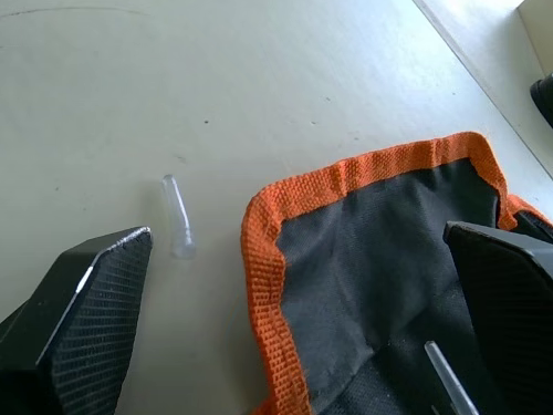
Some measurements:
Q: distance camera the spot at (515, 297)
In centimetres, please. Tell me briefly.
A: Close to 7.5 centimetres.
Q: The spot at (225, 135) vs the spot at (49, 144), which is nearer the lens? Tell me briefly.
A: The spot at (49, 144) sits closer.
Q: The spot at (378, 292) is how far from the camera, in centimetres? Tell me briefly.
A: Its depth is about 11.6 centimetres.
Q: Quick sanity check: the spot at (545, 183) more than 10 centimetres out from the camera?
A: Yes.
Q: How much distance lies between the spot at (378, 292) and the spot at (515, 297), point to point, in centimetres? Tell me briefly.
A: Best guess: 4.4 centimetres.
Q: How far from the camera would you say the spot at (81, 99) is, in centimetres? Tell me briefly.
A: Around 11.7 centimetres.
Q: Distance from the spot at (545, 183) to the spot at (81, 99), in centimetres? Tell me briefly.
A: I get 22.2 centimetres.
